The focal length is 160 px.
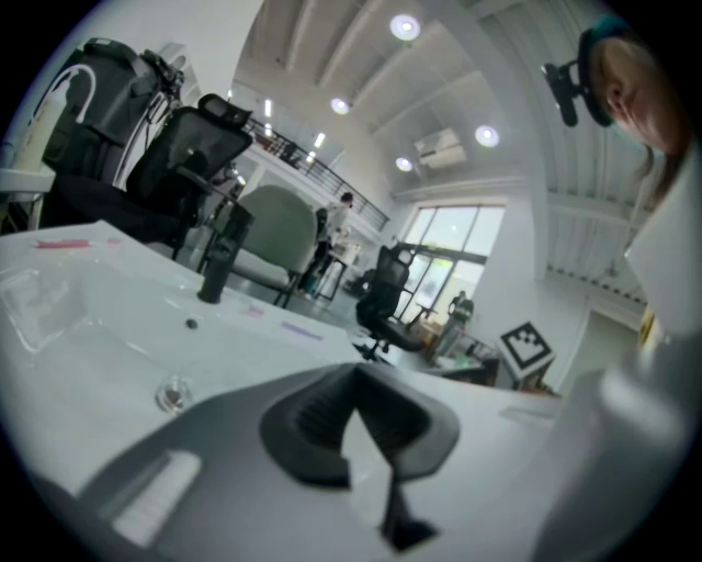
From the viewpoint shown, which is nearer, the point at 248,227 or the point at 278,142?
the point at 248,227

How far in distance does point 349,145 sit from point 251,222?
6.272 meters

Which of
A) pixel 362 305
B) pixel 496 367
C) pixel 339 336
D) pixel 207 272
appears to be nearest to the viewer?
pixel 496 367

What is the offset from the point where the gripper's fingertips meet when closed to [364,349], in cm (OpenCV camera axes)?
(9.2, 51.1, 120.7)

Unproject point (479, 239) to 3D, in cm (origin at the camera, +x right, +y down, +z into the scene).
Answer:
(338.5, -112.0, 371.2)

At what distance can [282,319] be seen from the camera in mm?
345

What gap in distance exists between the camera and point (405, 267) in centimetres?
161.3

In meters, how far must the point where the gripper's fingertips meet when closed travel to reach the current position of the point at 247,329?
0.241

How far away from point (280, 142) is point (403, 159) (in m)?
3.975

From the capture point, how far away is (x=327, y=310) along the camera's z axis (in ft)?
7.894

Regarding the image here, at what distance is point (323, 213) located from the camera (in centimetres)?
206.0

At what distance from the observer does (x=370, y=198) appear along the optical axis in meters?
5.851

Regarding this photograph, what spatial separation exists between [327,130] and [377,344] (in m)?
6.212

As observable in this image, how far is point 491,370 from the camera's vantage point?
0.149 meters

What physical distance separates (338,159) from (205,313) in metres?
6.165

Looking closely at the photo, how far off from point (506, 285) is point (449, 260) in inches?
68.43

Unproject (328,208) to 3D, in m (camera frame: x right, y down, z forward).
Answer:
(-0.331, -1.014, 2.148)

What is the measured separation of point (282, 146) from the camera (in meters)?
4.117

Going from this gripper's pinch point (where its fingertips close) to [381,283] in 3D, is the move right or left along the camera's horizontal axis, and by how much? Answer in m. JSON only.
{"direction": "right", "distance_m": 0.214}

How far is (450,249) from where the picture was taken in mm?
4291

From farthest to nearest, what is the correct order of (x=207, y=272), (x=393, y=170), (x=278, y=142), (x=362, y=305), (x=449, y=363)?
1. (x=393, y=170)
2. (x=278, y=142)
3. (x=362, y=305)
4. (x=449, y=363)
5. (x=207, y=272)

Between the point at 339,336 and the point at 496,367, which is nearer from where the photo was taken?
the point at 496,367

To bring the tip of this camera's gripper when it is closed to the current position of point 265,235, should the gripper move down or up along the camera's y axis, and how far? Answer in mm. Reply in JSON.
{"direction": "up", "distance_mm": 232}

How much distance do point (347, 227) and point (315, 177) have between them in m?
3.893

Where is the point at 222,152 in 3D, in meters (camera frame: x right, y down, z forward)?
(-0.650, -0.648, 0.568)

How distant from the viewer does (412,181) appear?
5.804m

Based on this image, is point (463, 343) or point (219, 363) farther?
point (463, 343)
